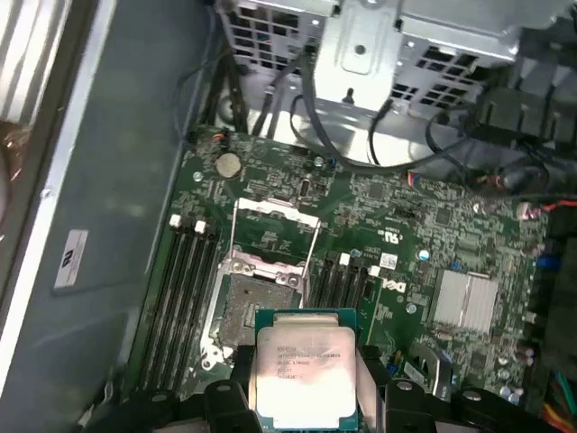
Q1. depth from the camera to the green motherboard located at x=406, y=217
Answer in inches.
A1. 11.4

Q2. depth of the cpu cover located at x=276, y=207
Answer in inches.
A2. 9.8

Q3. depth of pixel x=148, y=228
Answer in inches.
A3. 10.7

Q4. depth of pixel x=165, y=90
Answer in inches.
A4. 9.6

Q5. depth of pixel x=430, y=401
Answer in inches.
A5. 4.3

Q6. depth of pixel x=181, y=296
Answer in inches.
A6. 11.4

